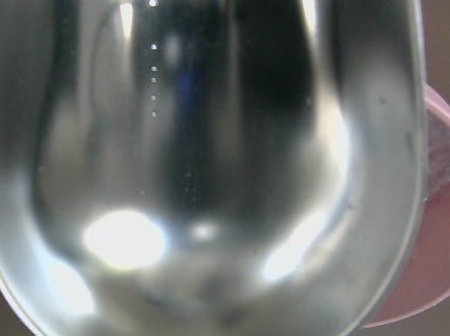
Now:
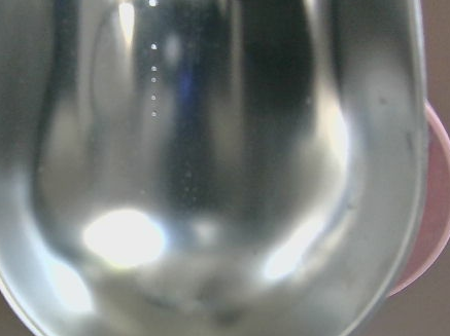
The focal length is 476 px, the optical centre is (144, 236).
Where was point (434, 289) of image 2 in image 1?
out of view
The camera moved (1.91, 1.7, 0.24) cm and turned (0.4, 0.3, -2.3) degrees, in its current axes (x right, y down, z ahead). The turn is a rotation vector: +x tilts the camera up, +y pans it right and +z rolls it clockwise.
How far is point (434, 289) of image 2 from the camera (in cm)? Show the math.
In image 1: out of view, so can't triangulate
Estimated depth ≈ 38.6 cm
